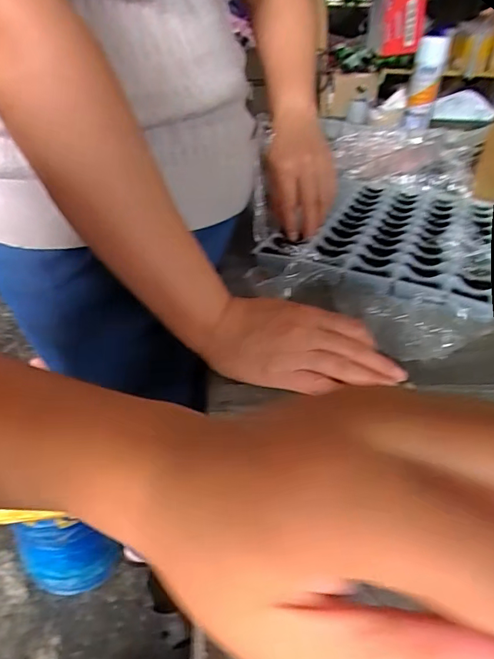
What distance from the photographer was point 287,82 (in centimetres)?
50.2

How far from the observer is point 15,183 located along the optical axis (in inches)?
14.55

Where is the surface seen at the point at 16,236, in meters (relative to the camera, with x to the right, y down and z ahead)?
(-0.211, -0.085, 0.413)

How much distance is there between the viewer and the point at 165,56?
34.9 cm

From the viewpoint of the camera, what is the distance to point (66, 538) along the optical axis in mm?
834

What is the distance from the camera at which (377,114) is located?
1038 millimetres

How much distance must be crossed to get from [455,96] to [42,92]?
258.9 centimetres

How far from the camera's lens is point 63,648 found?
2.789 ft

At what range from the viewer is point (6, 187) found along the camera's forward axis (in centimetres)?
37.7

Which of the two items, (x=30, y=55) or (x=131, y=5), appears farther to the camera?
(x=131, y=5)

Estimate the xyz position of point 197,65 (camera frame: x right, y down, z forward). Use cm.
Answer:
(-4.1, -21.6, 36.8)

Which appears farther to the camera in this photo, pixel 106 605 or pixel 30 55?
pixel 106 605

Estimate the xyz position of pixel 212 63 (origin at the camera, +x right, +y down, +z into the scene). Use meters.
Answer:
(-0.030, -0.225, 0.380)

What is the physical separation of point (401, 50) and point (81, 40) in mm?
2415

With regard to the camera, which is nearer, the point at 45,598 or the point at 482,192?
the point at 482,192

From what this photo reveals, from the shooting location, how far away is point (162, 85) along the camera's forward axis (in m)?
0.352

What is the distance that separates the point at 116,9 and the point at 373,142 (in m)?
0.426

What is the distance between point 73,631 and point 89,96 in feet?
3.217

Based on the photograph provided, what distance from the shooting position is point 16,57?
0.246 metres

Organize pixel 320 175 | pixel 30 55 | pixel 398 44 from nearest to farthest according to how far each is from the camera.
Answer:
pixel 30 55 → pixel 320 175 → pixel 398 44

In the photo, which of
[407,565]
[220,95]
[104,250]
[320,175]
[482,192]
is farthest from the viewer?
[482,192]

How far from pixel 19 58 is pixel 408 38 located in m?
2.451

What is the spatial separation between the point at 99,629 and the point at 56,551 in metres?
0.184
